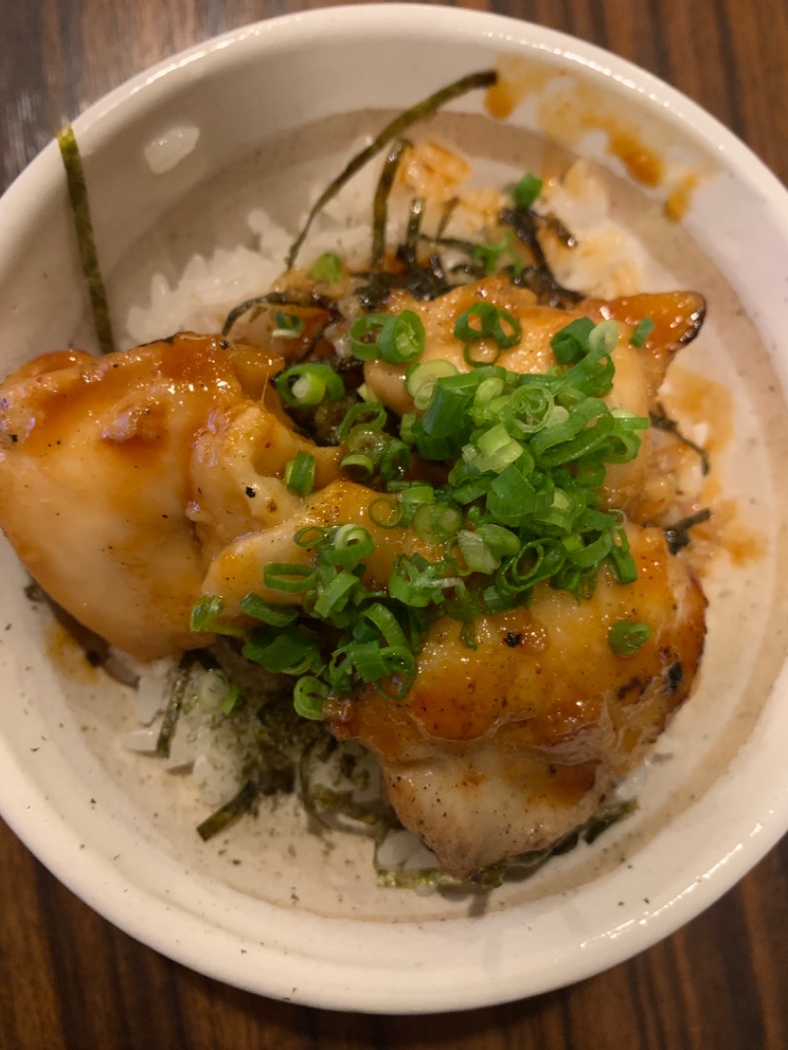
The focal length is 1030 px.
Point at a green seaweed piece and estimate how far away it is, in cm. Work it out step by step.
Location: (85, 237)
Opposite edges: (66, 126), (108, 353)
Size in the image = sqrt((108 - 66)^2 + (353 - 126)^2) = 231 px
True size ≈ 3.8 cm
Depth = focal length * true size / size in the image = 1030 * 3.8 / 231 = 16.9 cm
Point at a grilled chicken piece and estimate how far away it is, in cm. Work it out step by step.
Location: (534, 711)
Opposite edges: (395, 809), (701, 591)
Size in the image = sqrt((701 - 395)^2 + (809 - 591)^2) = 376 px
True size ≈ 5.5 cm
Depth = focal length * true size / size in the image = 1030 * 5.5 / 376 = 15.1 cm
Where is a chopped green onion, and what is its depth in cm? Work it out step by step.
Location: (388, 337)
Opposite edges: (350, 338), (426, 336)
Size in the image = sqrt((426 - 350)^2 + (338 - 336)^2) = 76 px
True size ≈ 1.2 cm
Depth = focal length * true size / size in the image = 1030 * 1.2 / 76 = 16.3 cm
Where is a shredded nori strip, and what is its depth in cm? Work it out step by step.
Location: (503, 865)
Opposite edges: (377, 885), (635, 809)
Size in the image = sqrt((635 - 377)^2 + (885 - 809)^2) = 269 px
True size ≈ 4.5 cm
Depth = focal length * true size / size in the image = 1030 * 4.5 / 269 = 17.2 cm
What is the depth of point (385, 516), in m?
0.147
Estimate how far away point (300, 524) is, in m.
0.146
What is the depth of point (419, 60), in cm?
17.5
